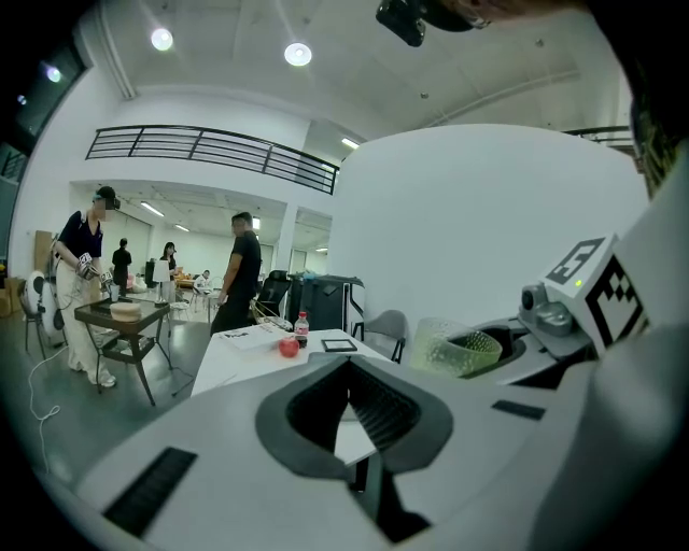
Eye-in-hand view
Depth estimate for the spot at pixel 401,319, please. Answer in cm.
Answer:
Roughly 152.4 cm
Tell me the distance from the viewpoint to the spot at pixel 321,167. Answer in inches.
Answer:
Roughly 129.2 in
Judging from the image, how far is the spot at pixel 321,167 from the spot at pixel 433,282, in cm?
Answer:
Roughly 348.1 cm
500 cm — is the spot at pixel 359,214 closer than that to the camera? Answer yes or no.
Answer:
Yes
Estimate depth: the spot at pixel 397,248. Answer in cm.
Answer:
Roughly 172.5 cm
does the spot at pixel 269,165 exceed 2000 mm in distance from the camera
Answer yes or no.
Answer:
Yes
